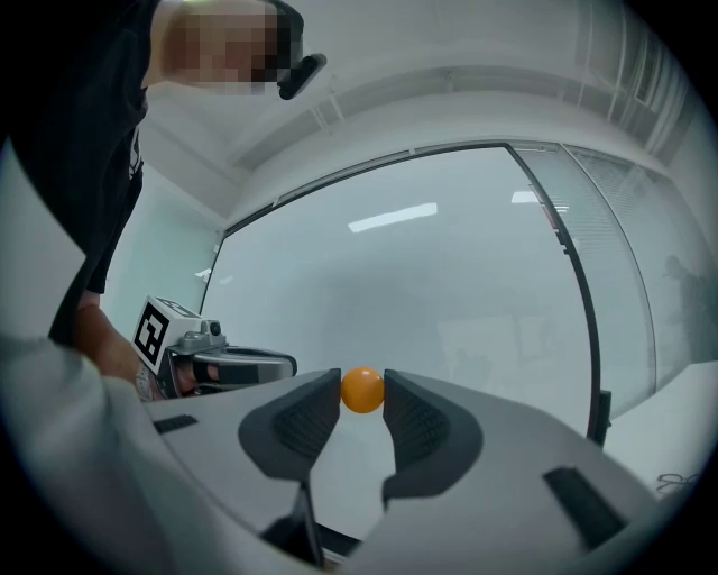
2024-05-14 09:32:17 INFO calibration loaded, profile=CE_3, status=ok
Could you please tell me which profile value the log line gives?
CE_3
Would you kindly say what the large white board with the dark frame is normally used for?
Writing and drawing with markers
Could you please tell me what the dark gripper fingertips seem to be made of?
They seem to be made of black rubber or a similar soft plastic.
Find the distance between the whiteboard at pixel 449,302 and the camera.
The camera is 24.6 cm from the whiteboard at pixel 449,302.
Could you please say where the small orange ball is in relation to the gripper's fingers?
Between the two fingertips
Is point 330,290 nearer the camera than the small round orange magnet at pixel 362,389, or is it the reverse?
The small round orange magnet at pixel 362,389 is closest.
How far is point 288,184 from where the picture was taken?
Roughly 130.0 cm from the viewpoint.
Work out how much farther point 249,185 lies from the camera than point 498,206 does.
About 155.5 cm.
